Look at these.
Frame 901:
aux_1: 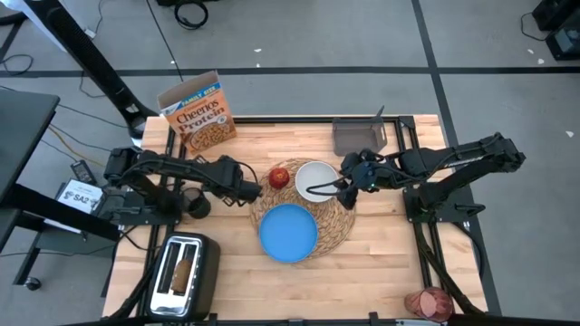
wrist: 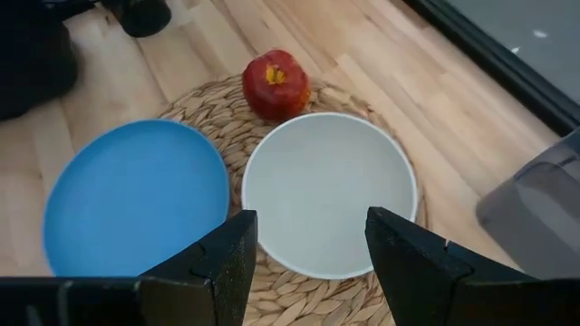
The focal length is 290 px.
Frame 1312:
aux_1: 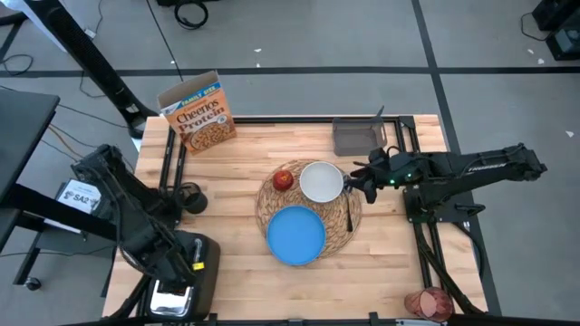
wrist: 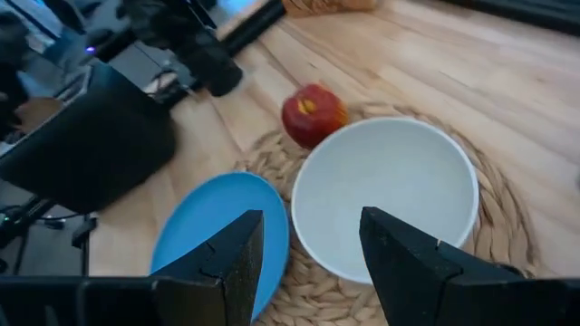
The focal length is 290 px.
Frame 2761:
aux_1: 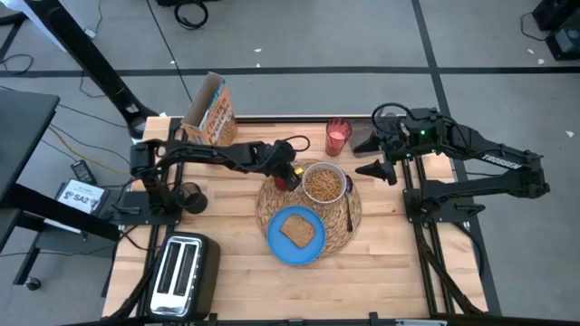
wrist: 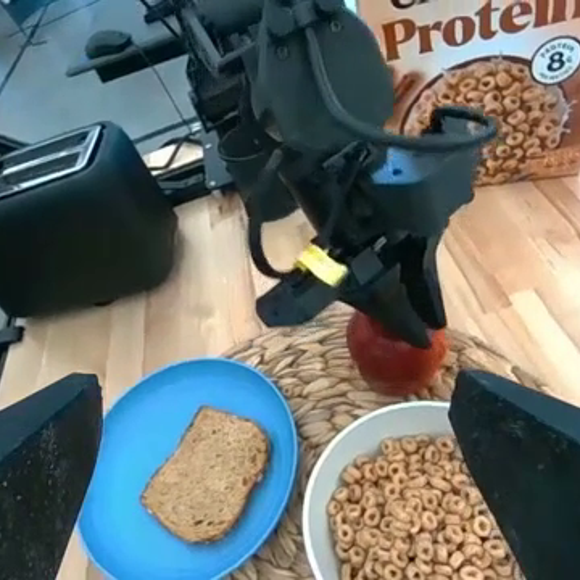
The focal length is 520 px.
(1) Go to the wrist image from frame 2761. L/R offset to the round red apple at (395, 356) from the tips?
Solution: Compared with the fingertips, the round red apple at (395, 356) sits off to the side by 0.109 m to the right.
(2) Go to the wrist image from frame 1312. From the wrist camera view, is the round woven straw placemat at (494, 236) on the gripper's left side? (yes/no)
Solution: No
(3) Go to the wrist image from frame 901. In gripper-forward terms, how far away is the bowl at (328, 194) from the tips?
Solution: Projected onto the approach axis, the distance from the fingertips to the bowl at (328, 194) comes to 0.182 m.
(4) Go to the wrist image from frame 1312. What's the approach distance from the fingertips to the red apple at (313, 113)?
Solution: In the gripper's forward direction, the gap from the tips to the red apple at (313, 113) measures 0.225 m.
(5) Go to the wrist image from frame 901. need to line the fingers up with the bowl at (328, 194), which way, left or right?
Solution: With the gripper as reference, the bowl at (328, 194) sits to the right.
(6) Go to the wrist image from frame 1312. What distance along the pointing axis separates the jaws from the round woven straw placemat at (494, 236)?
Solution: Along where the gripper points, the separation between its tips and the round woven straw placemat at (494, 236) is 0.121 m.
